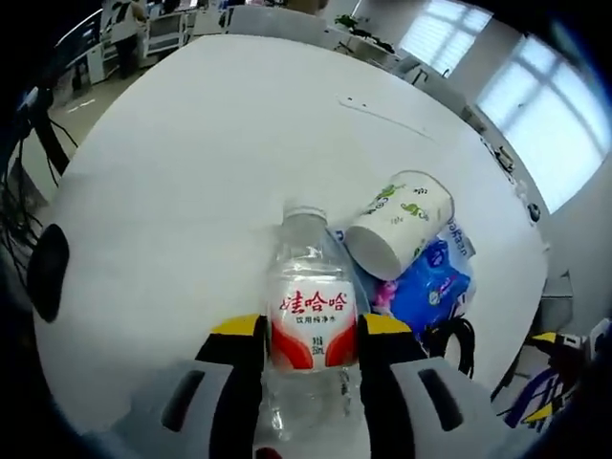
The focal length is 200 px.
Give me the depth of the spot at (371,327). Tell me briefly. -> From the lens, the spot at (371,327) is about 86 millimetres away.
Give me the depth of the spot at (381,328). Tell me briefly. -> From the lens, the spot at (381,328) is about 85 millimetres away.
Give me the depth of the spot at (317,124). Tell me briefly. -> From the lens, the spot at (317,124) is about 260 millimetres away.
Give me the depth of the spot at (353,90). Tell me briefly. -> From the lens, the spot at (353,90) is about 386 millimetres away.
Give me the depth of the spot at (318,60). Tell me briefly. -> From the lens, the spot at (318,60) is about 461 millimetres away.
